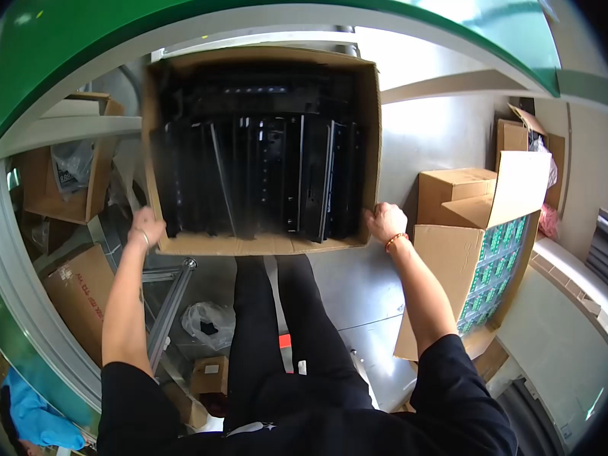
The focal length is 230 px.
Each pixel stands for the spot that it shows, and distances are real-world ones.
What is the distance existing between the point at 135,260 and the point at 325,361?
0.472 metres

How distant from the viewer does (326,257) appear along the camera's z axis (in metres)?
1.117

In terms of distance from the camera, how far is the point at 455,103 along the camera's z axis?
857mm

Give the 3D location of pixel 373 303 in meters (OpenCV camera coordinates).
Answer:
(0.415, 0.446, 1.297)

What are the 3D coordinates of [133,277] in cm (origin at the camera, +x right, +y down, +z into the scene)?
(-26.4, 7.7, 28.8)

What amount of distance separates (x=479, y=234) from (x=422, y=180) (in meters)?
0.486

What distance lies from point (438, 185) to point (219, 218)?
83.2cm

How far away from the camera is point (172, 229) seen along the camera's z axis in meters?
0.478

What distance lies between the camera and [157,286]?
1.055 m

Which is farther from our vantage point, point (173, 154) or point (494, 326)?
point (494, 326)

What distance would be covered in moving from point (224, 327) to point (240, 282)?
1.659 ft

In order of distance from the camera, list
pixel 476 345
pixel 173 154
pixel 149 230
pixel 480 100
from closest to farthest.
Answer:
1. pixel 149 230
2. pixel 173 154
3. pixel 480 100
4. pixel 476 345

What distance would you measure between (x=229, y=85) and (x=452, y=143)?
1097mm

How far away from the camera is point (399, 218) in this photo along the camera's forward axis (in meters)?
0.453

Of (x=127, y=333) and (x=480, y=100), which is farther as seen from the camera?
(x=480, y=100)

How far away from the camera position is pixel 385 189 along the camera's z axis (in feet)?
3.216

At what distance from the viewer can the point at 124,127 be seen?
0.383 metres

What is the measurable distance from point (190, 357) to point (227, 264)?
834 mm

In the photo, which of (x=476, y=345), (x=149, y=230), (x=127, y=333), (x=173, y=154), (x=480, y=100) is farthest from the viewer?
(x=476, y=345)

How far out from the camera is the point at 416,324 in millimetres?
347

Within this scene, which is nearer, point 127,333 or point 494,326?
point 127,333

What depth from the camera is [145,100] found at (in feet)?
1.070

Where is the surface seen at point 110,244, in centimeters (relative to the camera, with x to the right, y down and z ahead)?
(-78.8, 6.5, 71.1)
